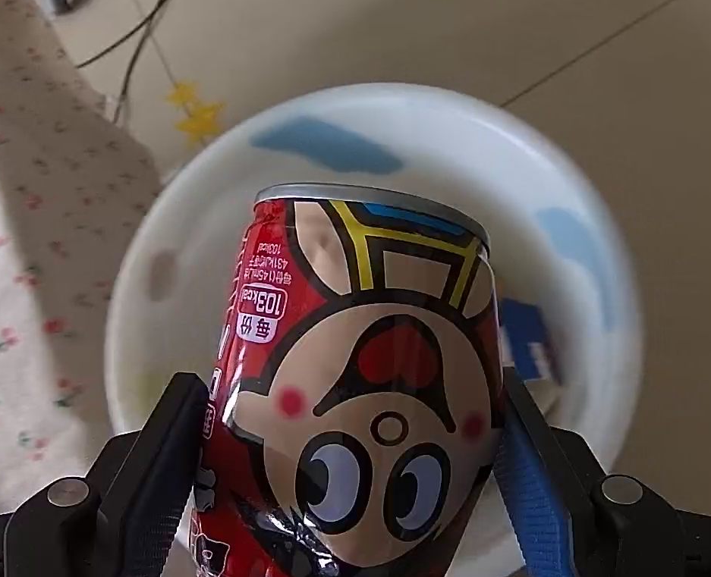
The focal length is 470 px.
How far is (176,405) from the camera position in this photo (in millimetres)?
99

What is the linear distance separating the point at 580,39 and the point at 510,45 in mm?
78

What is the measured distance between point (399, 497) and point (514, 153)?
14.0 centimetres

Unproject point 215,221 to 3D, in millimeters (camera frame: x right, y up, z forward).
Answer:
(-58, 28, 226)

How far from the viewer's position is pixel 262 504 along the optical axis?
0.09 metres

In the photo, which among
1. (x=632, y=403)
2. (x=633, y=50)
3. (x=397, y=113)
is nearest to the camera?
(x=632, y=403)

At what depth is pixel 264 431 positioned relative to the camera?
91mm

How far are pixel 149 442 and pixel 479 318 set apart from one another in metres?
0.06

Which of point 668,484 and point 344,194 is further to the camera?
point 668,484

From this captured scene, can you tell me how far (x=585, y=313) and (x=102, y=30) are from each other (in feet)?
2.54

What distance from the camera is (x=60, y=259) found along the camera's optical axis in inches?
9.30

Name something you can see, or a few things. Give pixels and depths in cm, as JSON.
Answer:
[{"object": "white plastic bin", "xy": [611, 265], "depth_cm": 16.6}, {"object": "dented red cartoon can", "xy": [349, 417], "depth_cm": 8.8}]

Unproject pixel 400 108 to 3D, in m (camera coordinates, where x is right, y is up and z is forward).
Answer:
(0.017, 0.068, 0.202)

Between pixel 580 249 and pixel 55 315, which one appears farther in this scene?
pixel 55 315

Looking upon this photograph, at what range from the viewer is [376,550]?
0.287 feet

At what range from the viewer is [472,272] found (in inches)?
3.98

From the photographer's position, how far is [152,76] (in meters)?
0.64

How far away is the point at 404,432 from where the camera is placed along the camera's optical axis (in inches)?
3.51
